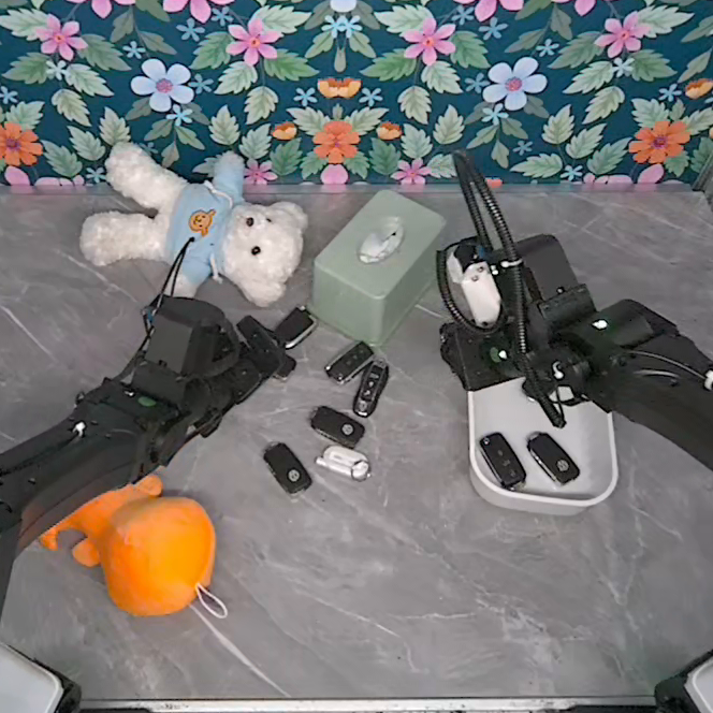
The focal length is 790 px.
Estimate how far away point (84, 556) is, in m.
0.857
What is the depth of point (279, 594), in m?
0.851
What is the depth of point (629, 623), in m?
0.830
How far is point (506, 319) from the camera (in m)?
0.699
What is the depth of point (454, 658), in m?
0.809
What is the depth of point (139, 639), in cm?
82.1
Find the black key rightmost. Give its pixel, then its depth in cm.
(548, 452), 93.7 cm
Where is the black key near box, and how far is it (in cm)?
(506, 466), 92.1 cm
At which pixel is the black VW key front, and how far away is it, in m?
(291, 477), 0.919 m
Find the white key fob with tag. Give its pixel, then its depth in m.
(355, 465), 0.931 m
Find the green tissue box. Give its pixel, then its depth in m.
(384, 256), 1.048 m
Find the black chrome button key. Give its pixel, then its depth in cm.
(349, 361), 100.7 cm
